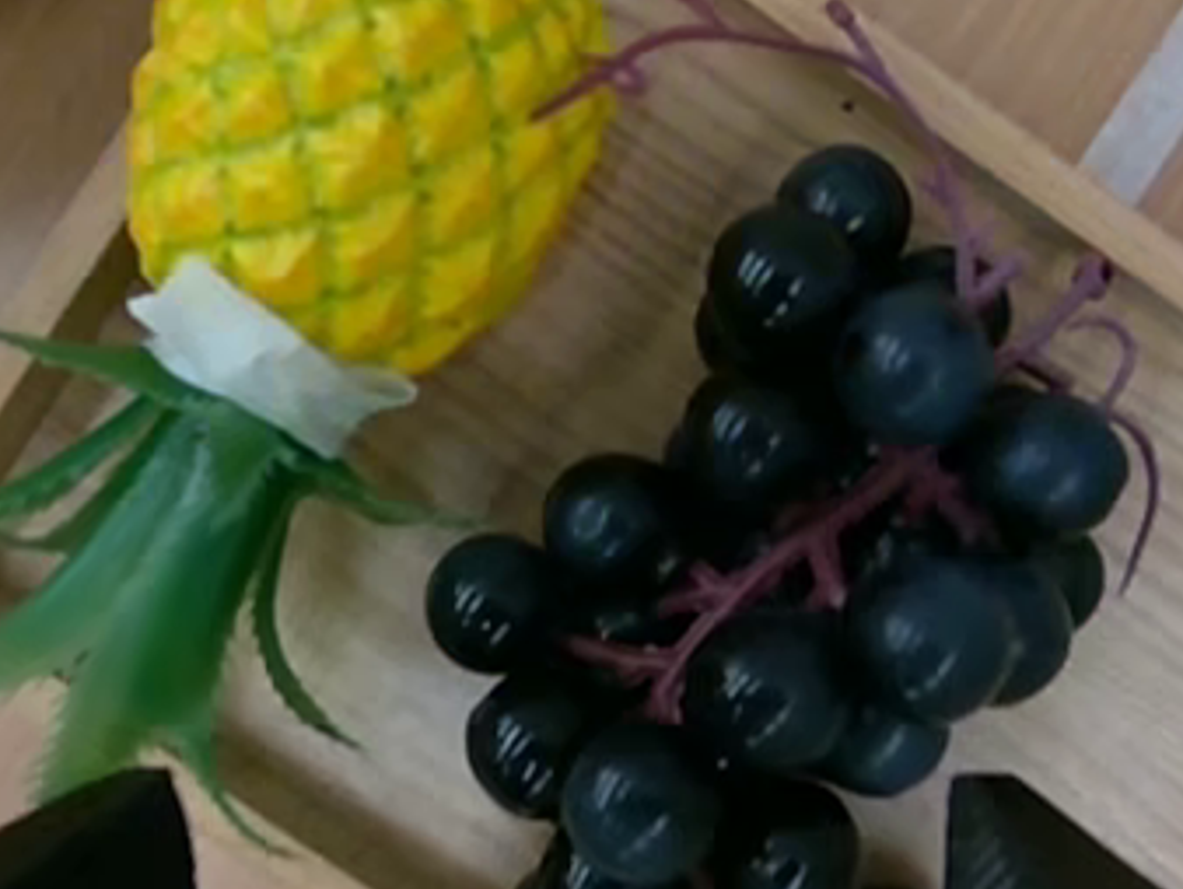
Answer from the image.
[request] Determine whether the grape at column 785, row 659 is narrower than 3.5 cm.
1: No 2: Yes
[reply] 2
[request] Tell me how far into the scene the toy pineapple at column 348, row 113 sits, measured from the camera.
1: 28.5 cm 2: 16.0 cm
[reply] 2
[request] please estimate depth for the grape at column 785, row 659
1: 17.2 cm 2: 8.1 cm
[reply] 1
